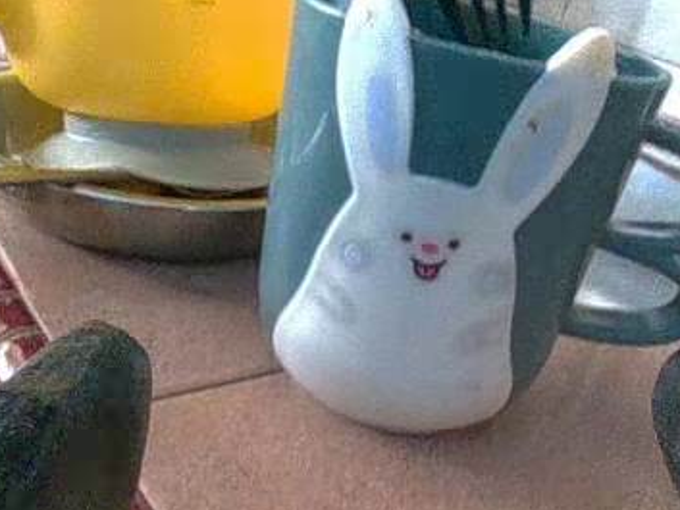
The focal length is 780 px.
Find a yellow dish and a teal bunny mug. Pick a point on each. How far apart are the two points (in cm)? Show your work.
Yellow dish: at (128, 39), depth ≈ 23.1 cm
Teal bunny mug: at (418, 135), depth ≈ 14.3 cm
Gap across the image ≈ 9.3 cm
Depth gap = 23.1 - 14.3 = 8.8 cm
Straight-line distance = sqrt(gap across the image^2 + depth gap^2) = sqrt(9.3^2 + 8.8^2) = 12.8 cm
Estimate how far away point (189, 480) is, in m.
0.168
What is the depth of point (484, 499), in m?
0.180
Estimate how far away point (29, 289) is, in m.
0.220
